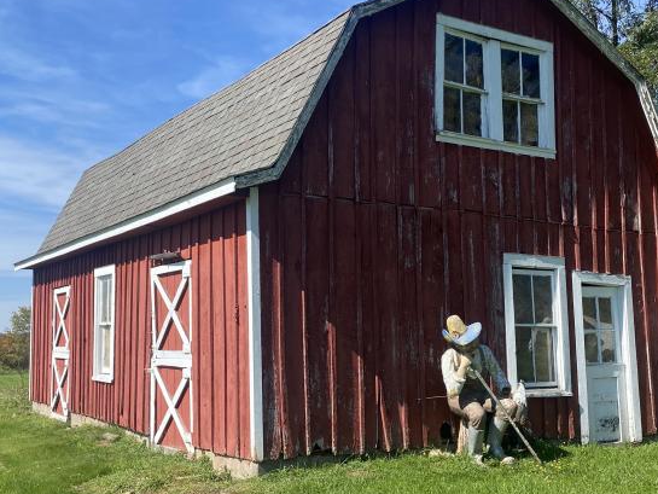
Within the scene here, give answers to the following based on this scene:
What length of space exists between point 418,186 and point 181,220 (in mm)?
2904

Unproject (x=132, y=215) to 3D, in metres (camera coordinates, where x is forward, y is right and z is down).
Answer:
(10.49, -2.66, -0.42)

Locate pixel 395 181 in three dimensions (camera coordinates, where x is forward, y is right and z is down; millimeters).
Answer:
(8944, 756, -746)

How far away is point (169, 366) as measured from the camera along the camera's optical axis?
9.78 metres

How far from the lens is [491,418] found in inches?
324

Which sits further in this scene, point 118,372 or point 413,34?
point 118,372

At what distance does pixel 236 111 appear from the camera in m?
10.1

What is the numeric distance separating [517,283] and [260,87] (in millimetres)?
4058

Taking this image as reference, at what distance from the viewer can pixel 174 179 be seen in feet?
33.5

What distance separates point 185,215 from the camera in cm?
924

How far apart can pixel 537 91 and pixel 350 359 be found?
4488mm

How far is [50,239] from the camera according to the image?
51.4 ft

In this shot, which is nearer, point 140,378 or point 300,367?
point 300,367

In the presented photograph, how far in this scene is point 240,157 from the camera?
8405 mm

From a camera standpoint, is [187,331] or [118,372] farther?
[118,372]

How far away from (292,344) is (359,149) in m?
2.33

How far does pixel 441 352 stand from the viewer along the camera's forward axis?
8.94m

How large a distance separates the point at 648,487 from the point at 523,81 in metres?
5.22

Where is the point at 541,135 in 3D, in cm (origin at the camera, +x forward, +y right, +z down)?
(1016, 274, -144)

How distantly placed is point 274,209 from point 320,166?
0.77 meters

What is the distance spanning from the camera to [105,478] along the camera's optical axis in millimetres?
8214
